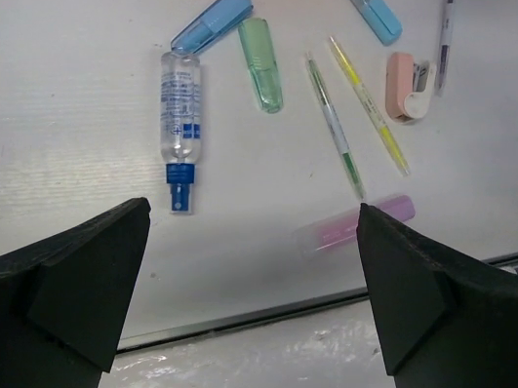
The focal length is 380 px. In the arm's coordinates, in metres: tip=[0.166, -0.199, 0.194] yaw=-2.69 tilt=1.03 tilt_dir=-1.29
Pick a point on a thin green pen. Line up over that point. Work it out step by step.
Thin green pen: pixel (337, 131)
Where the gripper would land: (200, 214)
Offset right in the picture ≈ 0.123 m
Offset up in the picture ≈ 0.077 m
Picture right, in the arm's axes = (cos(yaw), sin(yaw)) = (cos(-2.69), sin(-2.69)) = (-0.900, -0.436)
Picture up, in the arm's axes = (-sin(yaw), cos(yaw)) = (0.436, -0.900)
Move = offset right * picture right + offset up * picture up = 0.123 * (-0.900, -0.436) + 0.077 * (0.436, -0.900) = (-0.077, -0.123) m
Goal = tip + move = (0.166, -0.199) + (-0.077, -0.123) = (0.089, -0.322) m
Length of the move = sqrt((-0.077)^2 + (-0.123)^2) = 0.145 m
Lined up already (within 0.02 m)? 0.145 >= 0.02, so no
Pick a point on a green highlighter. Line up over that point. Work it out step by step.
Green highlighter: pixel (254, 30)
Where the gripper would land: (200, 214)
Offset right in the picture ≈ 0.041 m
Offset up in the picture ≈ 0.161 m
Picture right, in the arm's axes = (cos(yaw), sin(yaw)) = (cos(-2.69), sin(-2.69)) = (-0.900, -0.436)
Picture up, in the arm's axes = (-sin(yaw), cos(yaw)) = (0.436, -0.900)
Move = offset right * picture right + offset up * picture up = 0.041 * (-0.900, -0.436) + 0.161 * (0.436, -0.900) = (0.033, -0.163) m
Goal = tip + move = (0.166, -0.199) + (0.033, -0.163) = (0.199, -0.362) m
Length of the move = sqrt(0.033^2 + (-0.163)^2) = 0.166 m
Lined up already (within 0.02 m)? 0.166 >= 0.02, so no
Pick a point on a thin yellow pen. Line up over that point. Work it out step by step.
Thin yellow pen: pixel (340, 57)
Where the gripper would land: (200, 214)
Offset right in the picture ≈ 0.128 m
Offset up in the picture ≈ 0.150 m
Picture right, in the arm's axes = (cos(yaw), sin(yaw)) = (cos(-2.69), sin(-2.69)) = (-0.900, -0.436)
Picture up, in the arm's axes = (-sin(yaw), cos(yaw)) = (0.436, -0.900)
Move = offset right * picture right + offset up * picture up = 0.128 * (-0.900, -0.436) + 0.150 * (0.436, -0.900) = (-0.050, -0.191) m
Goal = tip + move = (0.166, -0.199) + (-0.050, -0.191) = (0.116, -0.390) m
Length of the move = sqrt((-0.050)^2 + (-0.191)^2) = 0.197 m
Lined up already (within 0.02 m)? 0.197 >= 0.02, so no
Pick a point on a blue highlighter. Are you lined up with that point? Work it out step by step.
Blue highlighter: pixel (371, 6)
Where the gripper would land: (200, 214)
Offset right in the picture ≈ 0.155 m
Offset up in the picture ≈ 0.198 m
Picture right, in the arm's axes = (cos(yaw), sin(yaw)) = (cos(-2.69), sin(-2.69)) = (-0.900, -0.436)
Picture up, in the arm's axes = (-sin(yaw), cos(yaw)) = (0.436, -0.900)
Move = offset right * picture right + offset up * picture up = 0.155 * (-0.900, -0.436) + 0.198 * (0.436, -0.900) = (-0.053, -0.246) m
Goal = tip + move = (0.166, -0.199) + (-0.053, -0.246) = (0.113, -0.445) m
Length of the move = sqrt((-0.053)^2 + (-0.246)^2) = 0.252 m
Lined up (within 0.02 m)? 0.252 >= 0.02, so no
